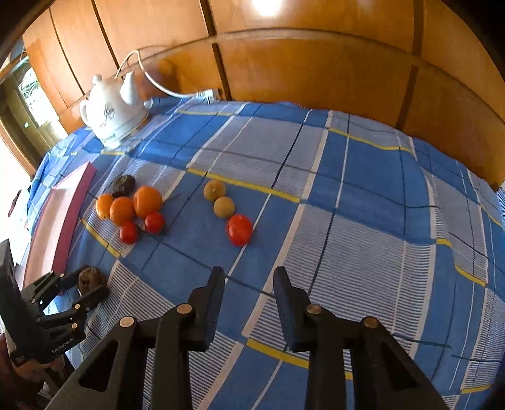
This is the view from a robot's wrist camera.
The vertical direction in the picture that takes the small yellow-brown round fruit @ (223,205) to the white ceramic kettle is up.
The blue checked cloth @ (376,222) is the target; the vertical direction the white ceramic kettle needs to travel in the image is down.
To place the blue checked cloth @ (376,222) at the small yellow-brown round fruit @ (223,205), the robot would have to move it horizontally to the left in the image.
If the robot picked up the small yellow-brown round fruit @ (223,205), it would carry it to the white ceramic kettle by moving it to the left in the frame.
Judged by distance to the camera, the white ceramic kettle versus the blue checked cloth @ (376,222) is farther.
